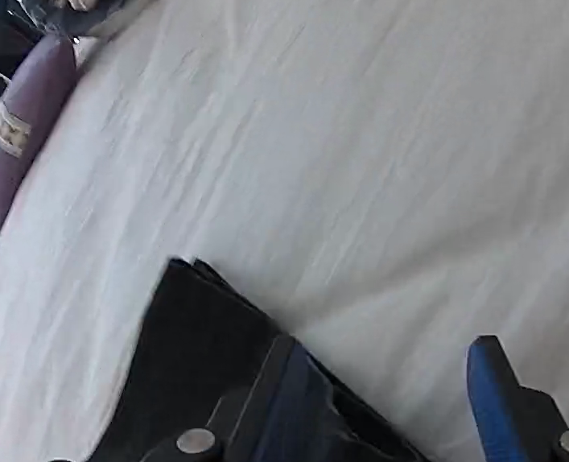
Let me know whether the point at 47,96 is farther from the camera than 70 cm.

yes

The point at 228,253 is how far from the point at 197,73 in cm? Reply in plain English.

Looks like 25.7 cm.

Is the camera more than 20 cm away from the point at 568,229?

no

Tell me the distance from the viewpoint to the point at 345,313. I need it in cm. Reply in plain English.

Around 21.4 cm.

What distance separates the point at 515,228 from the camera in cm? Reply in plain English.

Roughly 17.4 cm from the viewpoint.

